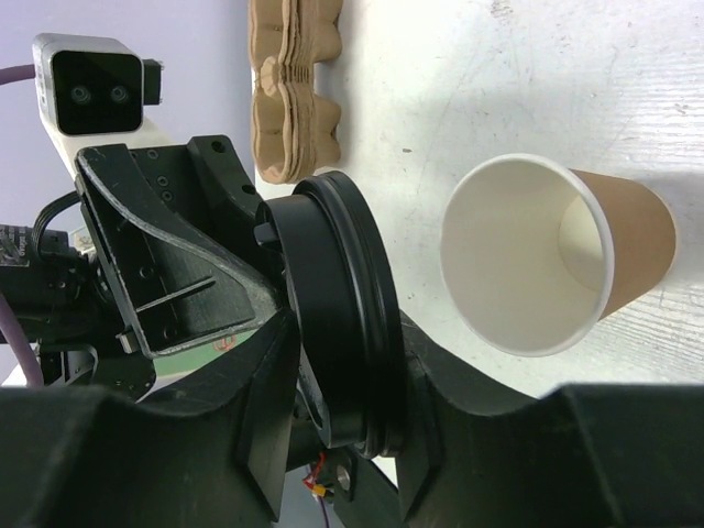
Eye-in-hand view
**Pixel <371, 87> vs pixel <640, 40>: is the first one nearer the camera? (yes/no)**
no

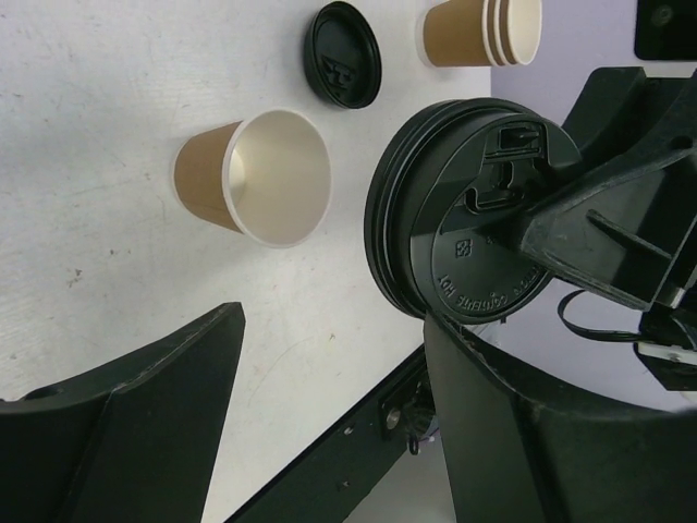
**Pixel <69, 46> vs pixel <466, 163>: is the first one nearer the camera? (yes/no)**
no

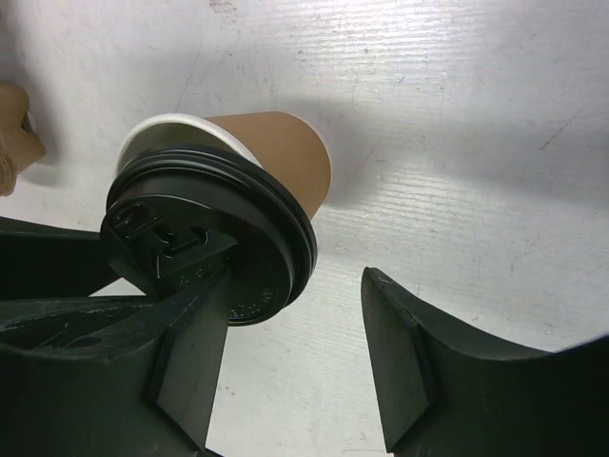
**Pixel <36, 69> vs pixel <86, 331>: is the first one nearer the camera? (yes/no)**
no

